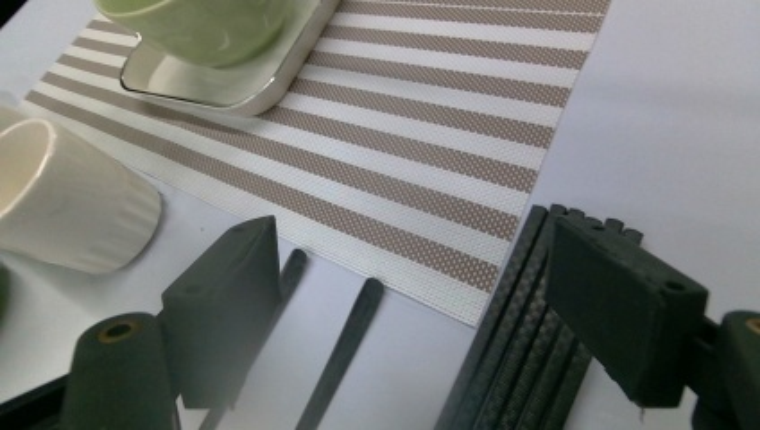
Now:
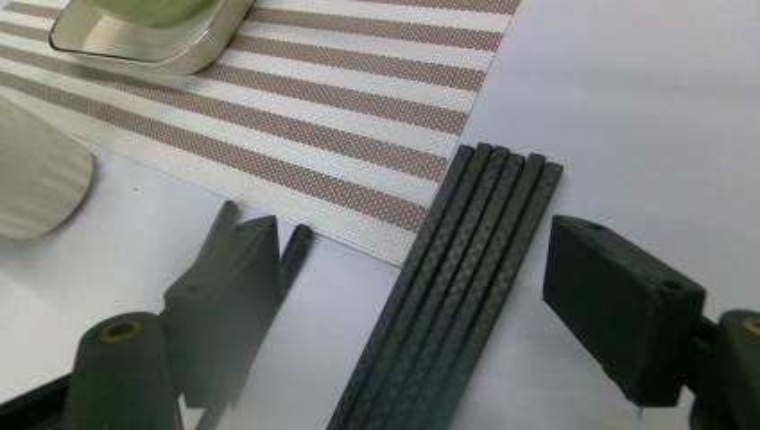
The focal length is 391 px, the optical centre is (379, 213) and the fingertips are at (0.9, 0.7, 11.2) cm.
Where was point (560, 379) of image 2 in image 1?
out of view
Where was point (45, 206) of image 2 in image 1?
[117, 244]
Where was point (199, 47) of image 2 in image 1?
[264, 92]
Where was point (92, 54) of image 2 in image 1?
[159, 95]
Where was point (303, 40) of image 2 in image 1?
[365, 86]
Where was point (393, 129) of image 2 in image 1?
[458, 182]
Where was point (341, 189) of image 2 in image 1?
[410, 242]
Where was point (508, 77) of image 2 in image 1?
[578, 135]
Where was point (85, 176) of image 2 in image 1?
[152, 214]
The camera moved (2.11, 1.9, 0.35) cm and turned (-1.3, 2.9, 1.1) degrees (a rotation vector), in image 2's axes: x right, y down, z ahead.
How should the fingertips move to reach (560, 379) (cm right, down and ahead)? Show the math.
Match in image 1: out of view, so can't triangulate
Estimated depth ~ 11.7 cm
Right of the camera = (x - centre x) * depth / focal length = (560 - 379) * 11.7 / 391 = 5.4 cm
Down from the camera = (y - centre y) * depth / focal length = (379 - 213) * 11.7 / 391 = 5.0 cm
From the fingertips = (right, down, depth) - fingertips = (5.4, 5.0, 11.7) - (0.9, 0.7, 11.2) = (4.5, 4.3, 0.5) cm
If I closed now, would that point be between the fingertips? no
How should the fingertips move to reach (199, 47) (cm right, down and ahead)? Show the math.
Match in image 1: (264, 92)
Lens distortion: small
Without the rotation = (264, 92) rotated by (1.3, -2.9, -1.1) degrees = (239, 83)
Shift in x = 239 - 199 = 40 px
Pixels from centre = 239 - 379 = -140 px
Depth = (focal length * move right - pixels from centre * move ahead) / shift = (391 * 2.11 - (-140) * 0.35) / 40 = (825.01 - (-49)) / 40 = 874.01 / 40 = 21.9 cm
Right of the camera = (x - centre x) * depth / focal length = (199 - 379) * 21.9 / 391 = -10.1 cm
Down from the camera = (y - centre y) * depth / focal length = (47 - 213) * 21.9 / 391 = -9.3 cm
From the fingertips = (right, down, depth) - fingertips = (-10.1, -9.3, 21.9) - (0.9, 0.7, 11.2) = (-11.0, -10.0, 10.7) cm
If I closed now, would that point be between the fingertips? no
